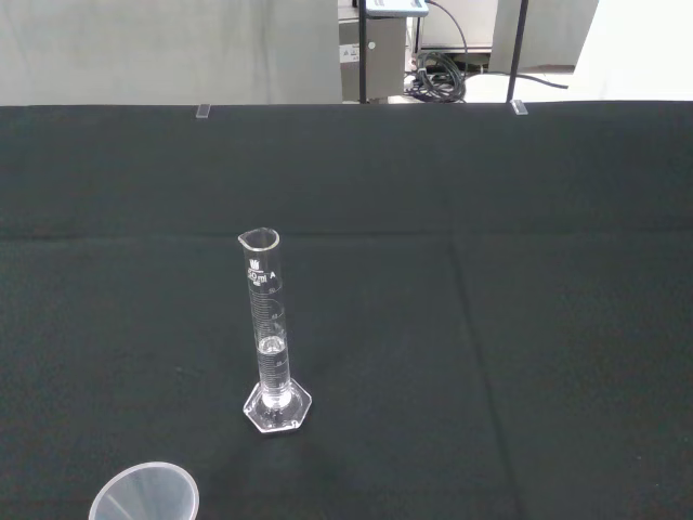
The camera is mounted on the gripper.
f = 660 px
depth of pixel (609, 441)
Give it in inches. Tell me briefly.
Its depth is about 23.0 inches.
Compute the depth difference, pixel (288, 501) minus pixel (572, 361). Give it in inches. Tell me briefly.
Depth difference is -4.6 inches.
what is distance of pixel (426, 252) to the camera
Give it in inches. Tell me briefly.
30.7 inches.
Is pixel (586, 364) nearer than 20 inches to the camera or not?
nope
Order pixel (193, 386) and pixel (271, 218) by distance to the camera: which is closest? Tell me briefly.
pixel (193, 386)
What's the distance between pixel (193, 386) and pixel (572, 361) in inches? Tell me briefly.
It comes to 14.5 inches.
